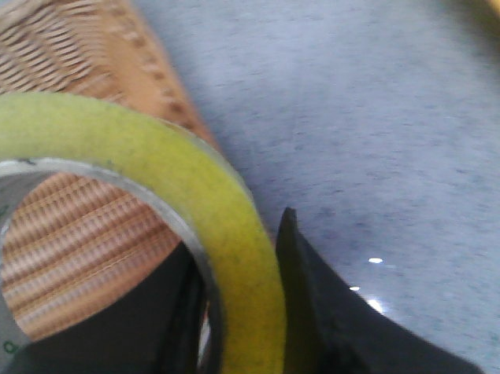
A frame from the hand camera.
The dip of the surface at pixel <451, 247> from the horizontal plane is 0°.
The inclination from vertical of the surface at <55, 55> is 16°.
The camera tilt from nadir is 12°.
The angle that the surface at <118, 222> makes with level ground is 1°.
